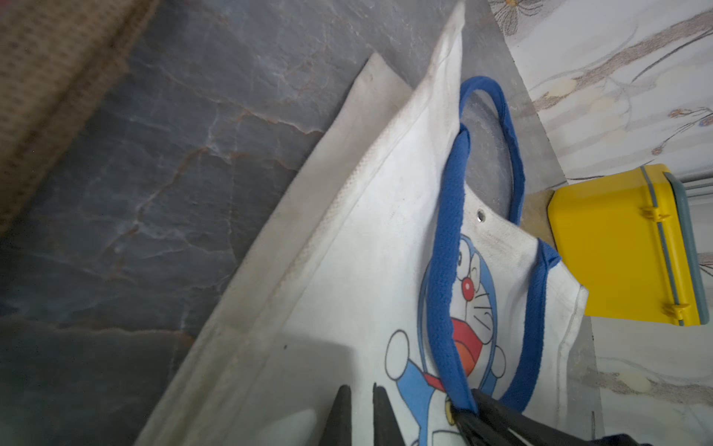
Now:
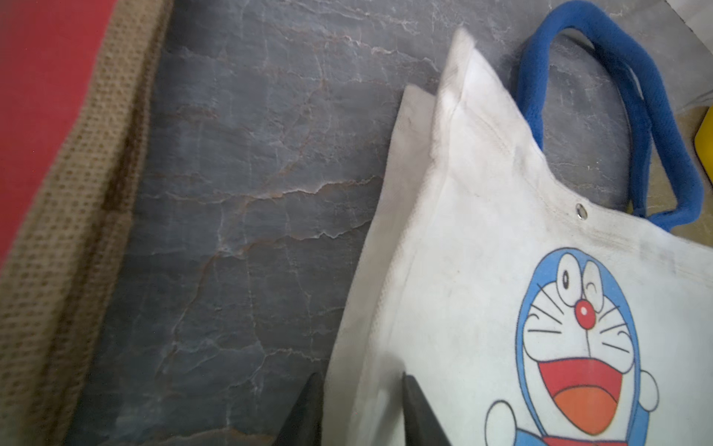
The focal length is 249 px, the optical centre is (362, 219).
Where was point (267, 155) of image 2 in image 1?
[270, 82]
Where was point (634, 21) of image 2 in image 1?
[521, 114]
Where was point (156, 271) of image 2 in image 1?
[133, 140]
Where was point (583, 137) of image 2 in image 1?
[490, 175]
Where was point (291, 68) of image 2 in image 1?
[303, 23]
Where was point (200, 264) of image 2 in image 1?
[185, 152]
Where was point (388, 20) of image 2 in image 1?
[380, 29]
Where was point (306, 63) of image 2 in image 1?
[315, 26]
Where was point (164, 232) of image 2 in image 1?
[153, 105]
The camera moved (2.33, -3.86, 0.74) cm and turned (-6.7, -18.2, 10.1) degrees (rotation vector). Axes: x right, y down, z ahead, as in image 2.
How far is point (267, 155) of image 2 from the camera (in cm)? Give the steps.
Same point in image 1: (270, 82)
Lens distortion: small, but non-square pixels can throw off triangulation
Depth: about 10.2 cm
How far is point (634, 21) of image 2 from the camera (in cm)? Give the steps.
Same point in image 1: (521, 114)
Lens distortion: small, but non-square pixels can throw off triangulation
Depth: about 23.5 cm
